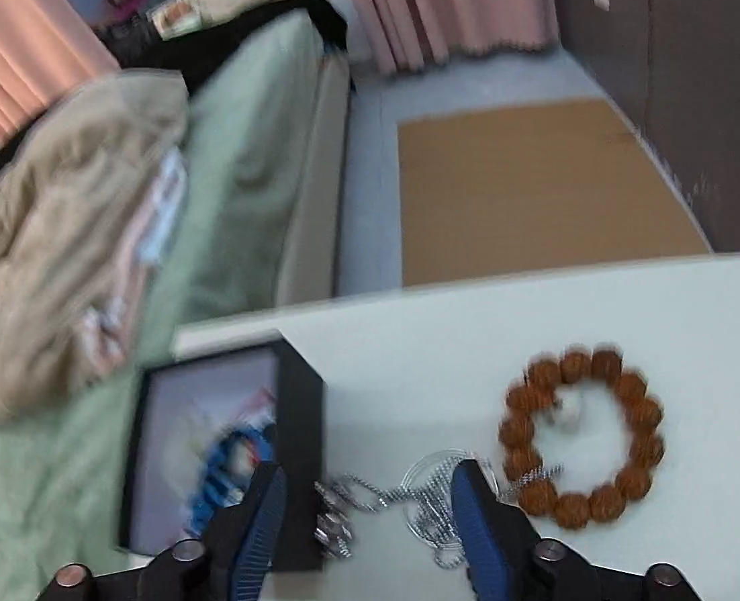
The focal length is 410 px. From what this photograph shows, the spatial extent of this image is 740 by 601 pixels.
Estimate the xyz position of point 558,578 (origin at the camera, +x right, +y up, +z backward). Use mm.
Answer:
(36, -50, -59)

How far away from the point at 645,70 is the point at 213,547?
117.3cm

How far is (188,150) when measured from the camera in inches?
22.25

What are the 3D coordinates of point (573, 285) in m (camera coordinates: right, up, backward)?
(0.124, 0.013, -0.233)

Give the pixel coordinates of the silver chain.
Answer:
(418, 497)

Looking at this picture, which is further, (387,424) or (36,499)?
(36,499)

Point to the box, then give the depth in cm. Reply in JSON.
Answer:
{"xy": [302, 413], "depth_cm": 21.0}

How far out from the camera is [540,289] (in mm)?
239

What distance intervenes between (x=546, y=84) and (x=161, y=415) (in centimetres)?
141.2

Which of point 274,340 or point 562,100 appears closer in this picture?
point 274,340

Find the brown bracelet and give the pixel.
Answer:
(583,434)

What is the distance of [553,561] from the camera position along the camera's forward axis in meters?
0.065

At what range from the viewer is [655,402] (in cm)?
16.5

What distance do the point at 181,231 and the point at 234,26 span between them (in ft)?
2.629

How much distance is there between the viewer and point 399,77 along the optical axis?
56.58 inches

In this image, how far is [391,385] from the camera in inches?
9.28

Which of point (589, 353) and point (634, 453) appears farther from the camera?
point (589, 353)

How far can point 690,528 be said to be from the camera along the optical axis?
13.4 cm

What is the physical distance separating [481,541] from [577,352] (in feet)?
0.465

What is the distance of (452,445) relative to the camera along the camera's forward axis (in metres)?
0.204
